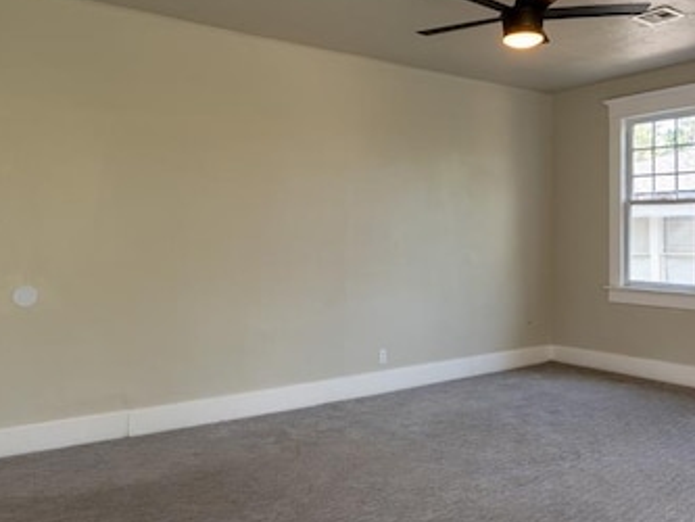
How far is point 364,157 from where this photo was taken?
17.9 feet

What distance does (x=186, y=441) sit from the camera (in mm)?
4377

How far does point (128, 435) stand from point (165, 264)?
1.09 meters

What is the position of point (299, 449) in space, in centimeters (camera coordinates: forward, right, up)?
(414, -27, -111)

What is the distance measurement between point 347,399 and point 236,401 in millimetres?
878

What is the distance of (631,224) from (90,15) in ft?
15.0

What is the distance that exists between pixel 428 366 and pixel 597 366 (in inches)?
65.8

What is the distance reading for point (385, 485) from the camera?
3.50 metres

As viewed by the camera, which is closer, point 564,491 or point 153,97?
point 564,491

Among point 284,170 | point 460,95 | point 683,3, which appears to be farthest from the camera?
point 460,95

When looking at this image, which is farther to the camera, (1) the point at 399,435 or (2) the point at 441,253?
(2) the point at 441,253

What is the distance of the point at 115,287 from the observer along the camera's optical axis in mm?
4496

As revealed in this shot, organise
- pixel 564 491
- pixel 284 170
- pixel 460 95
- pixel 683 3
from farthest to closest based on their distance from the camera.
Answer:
pixel 460 95, pixel 284 170, pixel 683 3, pixel 564 491

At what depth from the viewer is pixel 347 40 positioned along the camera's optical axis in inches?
195

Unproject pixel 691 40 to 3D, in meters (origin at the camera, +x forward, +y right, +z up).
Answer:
(4.71, 2.51, 1.61)

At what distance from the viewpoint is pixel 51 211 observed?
430cm

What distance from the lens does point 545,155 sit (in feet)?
21.6

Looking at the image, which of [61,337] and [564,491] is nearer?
[564,491]

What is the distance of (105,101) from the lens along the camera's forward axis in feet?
14.5

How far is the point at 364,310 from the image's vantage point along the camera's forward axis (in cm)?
550

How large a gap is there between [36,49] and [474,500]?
3525mm

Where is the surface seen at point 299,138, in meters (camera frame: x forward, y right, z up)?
(5.15, -0.34, 0.91)

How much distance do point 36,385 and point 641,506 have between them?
3414 mm
